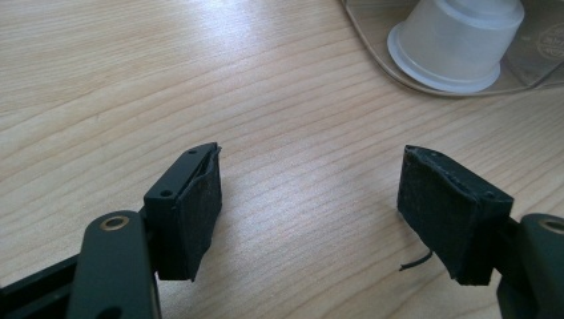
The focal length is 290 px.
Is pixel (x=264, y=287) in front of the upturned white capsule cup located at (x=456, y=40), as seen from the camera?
yes
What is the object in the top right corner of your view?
An upside-down whitish plastic cup in a clear tray
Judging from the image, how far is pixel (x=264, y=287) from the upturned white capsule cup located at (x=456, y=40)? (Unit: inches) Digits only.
5.0
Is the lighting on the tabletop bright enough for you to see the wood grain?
Yes, the grain is clearly visible.
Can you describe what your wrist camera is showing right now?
My two black gripper fingers are open above a light wood-grain surface, with nothing between them. Toward the upper right, a translucent white plastic cup sits upside down in a see-through container. A short dark strand hangs near my right finger.
